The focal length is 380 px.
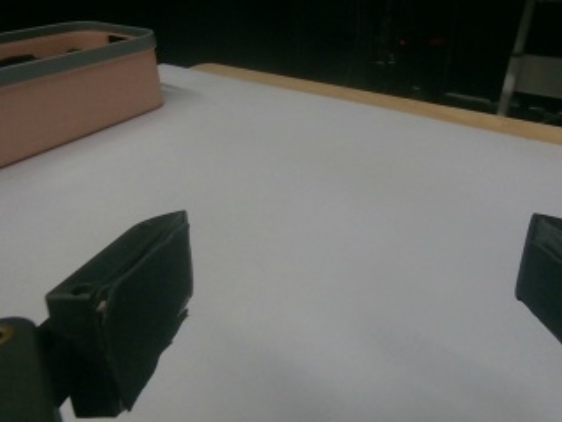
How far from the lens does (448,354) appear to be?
187 millimetres

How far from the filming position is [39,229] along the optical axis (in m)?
0.31

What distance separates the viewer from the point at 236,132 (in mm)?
430

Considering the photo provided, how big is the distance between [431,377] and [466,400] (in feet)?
0.06

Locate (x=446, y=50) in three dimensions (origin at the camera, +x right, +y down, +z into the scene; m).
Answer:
(0.773, -0.750, 1.708)

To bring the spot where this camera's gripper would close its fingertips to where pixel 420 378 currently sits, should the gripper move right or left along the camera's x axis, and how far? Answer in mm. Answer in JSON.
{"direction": "right", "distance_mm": 49}

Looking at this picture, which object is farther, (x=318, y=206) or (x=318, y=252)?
(x=318, y=206)

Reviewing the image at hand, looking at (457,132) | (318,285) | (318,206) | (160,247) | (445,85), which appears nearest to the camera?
(160,247)

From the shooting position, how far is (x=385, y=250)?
0.25m

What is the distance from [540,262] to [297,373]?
14.0cm

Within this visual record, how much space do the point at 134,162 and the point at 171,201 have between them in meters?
0.09

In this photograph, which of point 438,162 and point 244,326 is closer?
point 244,326

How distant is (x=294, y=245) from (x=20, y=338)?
21.4cm

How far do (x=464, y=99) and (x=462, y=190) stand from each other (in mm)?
1751

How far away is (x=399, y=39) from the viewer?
182.3 cm

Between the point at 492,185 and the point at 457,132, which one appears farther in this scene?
the point at 457,132

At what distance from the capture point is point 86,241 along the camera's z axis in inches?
11.54

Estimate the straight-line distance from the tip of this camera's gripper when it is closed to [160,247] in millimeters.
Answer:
54

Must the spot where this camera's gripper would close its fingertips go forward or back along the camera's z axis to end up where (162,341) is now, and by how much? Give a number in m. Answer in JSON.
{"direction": "back", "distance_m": 0.032}

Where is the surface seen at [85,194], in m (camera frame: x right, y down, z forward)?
(-0.170, -0.015, 0.349)

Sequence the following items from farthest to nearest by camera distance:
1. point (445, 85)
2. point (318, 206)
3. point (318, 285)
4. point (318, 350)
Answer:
point (445, 85)
point (318, 206)
point (318, 285)
point (318, 350)

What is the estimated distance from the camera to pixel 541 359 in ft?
0.58

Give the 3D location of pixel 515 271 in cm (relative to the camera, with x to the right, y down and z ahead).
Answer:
(14.6, 3.8, 22.5)

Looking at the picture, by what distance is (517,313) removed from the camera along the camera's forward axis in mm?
201

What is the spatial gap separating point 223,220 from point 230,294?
77 millimetres

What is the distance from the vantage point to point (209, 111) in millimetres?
488

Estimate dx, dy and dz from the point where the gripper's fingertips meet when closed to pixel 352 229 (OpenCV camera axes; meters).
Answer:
(0.033, 0.007, 0.164)
